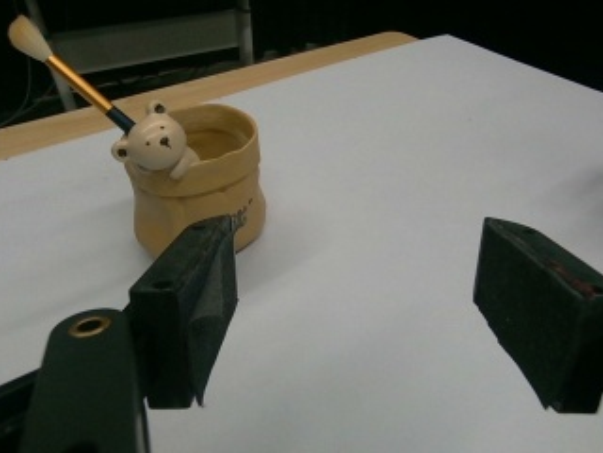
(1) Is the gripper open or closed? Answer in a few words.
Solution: It's open
(2) How far is the pot at (200, 174) from where the picture was taken in cm?
Solution: 22.0 centimetres
(3) What is the distance between the camera and the spot at pixel (428, 50) in cm?
Solution: 56.3 centimetres
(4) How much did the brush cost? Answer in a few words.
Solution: Can't tell from the photo
(5) For this image, is the camera closer to the spot at pixel (93, 353) or not, when compared with the spot at pixel (110, 291)?
Solution: yes
(6) Given the paintbrush at (66, 74) and the spot at pixel (364, 133), return the one closer to the camera.
Solution: the paintbrush at (66, 74)
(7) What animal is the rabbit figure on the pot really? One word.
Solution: Bear
